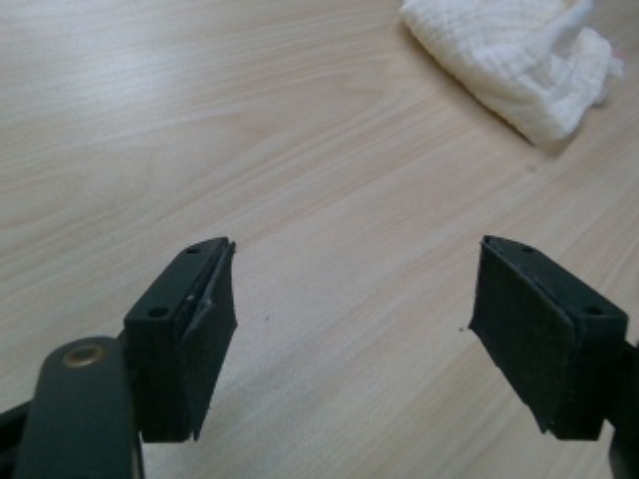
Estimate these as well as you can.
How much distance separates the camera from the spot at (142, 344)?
From the lens, the spot at (142, 344) is about 6.8 centimeters away.
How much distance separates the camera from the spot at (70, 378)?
From the lens, the spot at (70, 378) is about 6.2 centimeters away.
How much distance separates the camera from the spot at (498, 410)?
From the lens, the spot at (498, 410) is about 16.0 centimeters away.
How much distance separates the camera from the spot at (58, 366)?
From the lens, the spot at (58, 366) is about 6.5 centimeters away.
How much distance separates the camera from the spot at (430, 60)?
From the lens, the spot at (430, 60) is about 28.4 centimeters away.
